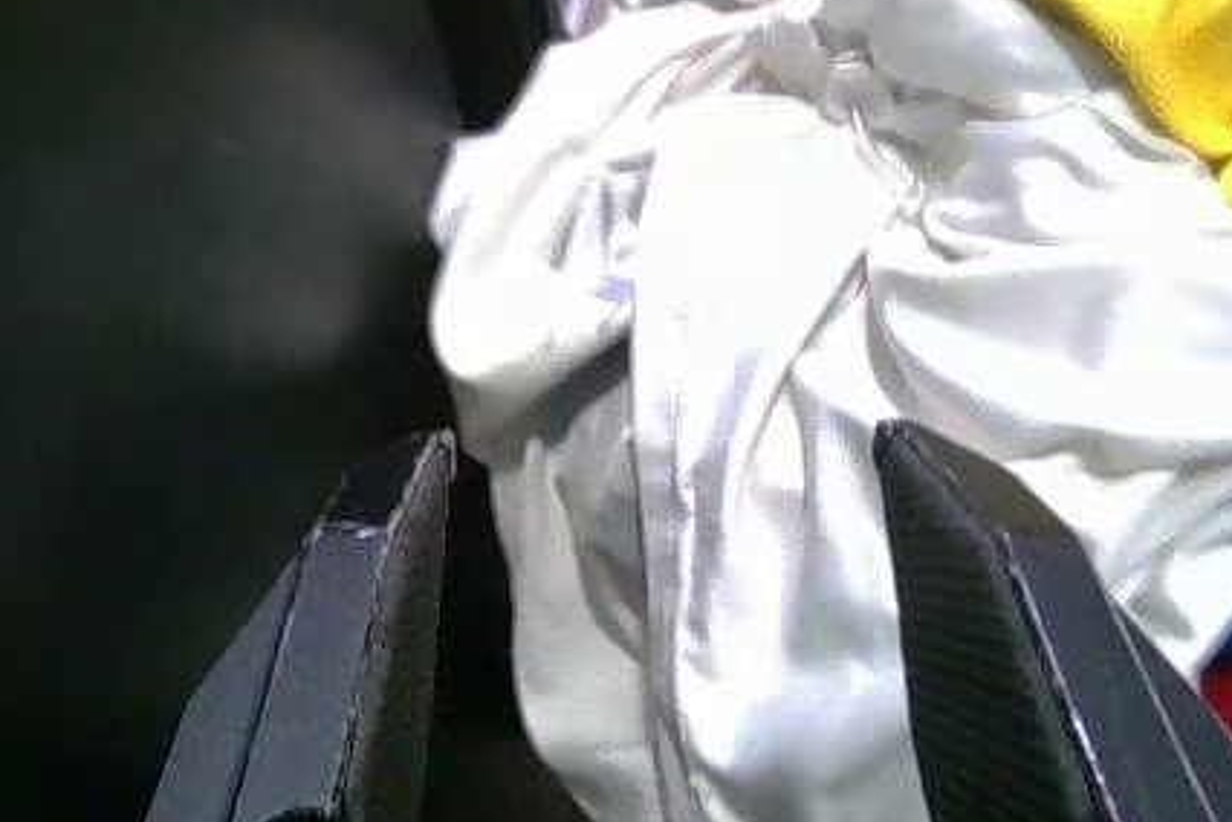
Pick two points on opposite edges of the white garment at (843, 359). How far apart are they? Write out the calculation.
Real span: about 17.2 cm
Edge pixels: (516, 630), (1138, 116)
Span in the image = sqrt((1138 - 516)^2 + (630 - 116)^2) = 807 px
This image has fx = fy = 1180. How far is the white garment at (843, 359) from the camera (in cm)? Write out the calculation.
Depth = focal length * real span / span in the image = 1180 * 17.2 / 807 = 25.1 cm
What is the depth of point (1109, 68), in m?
0.213
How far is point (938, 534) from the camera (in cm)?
9.6
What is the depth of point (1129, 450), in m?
0.182
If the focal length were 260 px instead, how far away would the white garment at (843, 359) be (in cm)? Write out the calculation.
Depth = focal length * real span / span in the image = 260 * 17.2 / 807 = 5.5 cm
